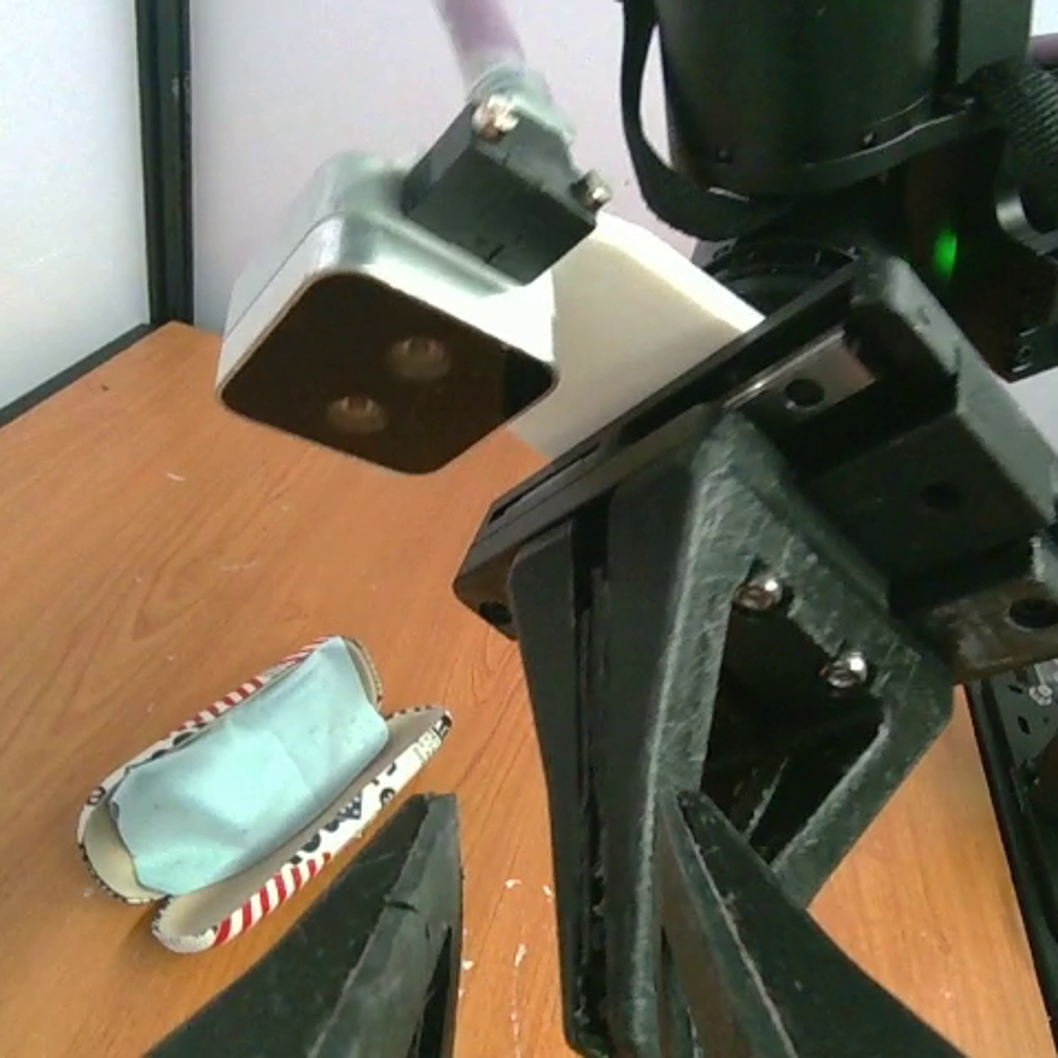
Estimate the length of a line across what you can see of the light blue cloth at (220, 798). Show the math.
Actual size ≈ 13.0 cm
Opposite edges: (132, 857), (369, 700)
Size in the image = √((369 − 132)² + (857 − 700)²) = 284 px
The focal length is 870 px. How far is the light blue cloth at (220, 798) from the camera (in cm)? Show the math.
Depth = focal length × actual size ÷ size in the image = 870 × 13.0 ÷ 284 = 39.8 cm
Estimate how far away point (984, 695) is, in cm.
59.5
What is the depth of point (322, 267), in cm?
11.4
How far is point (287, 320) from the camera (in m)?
0.12
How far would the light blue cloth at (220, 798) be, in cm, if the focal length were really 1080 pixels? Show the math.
Depth = focal length × actual size ÷ size in the image = 1080 × 13.0 ÷ 284 = 49.4 cm
